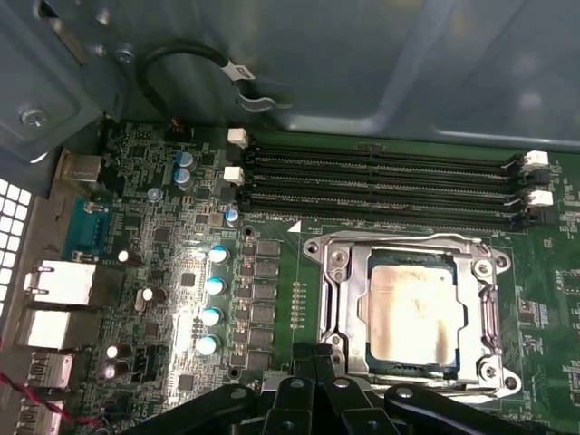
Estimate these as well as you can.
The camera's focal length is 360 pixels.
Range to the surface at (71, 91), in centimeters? 12.5 centimeters.
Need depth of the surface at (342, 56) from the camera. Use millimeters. 144 millimeters.
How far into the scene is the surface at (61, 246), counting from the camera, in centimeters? 16.0 centimeters.
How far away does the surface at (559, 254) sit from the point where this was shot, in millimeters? 179 millimeters.
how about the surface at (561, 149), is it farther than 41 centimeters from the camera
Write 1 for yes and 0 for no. 0
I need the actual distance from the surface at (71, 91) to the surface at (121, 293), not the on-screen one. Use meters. 0.092 meters.
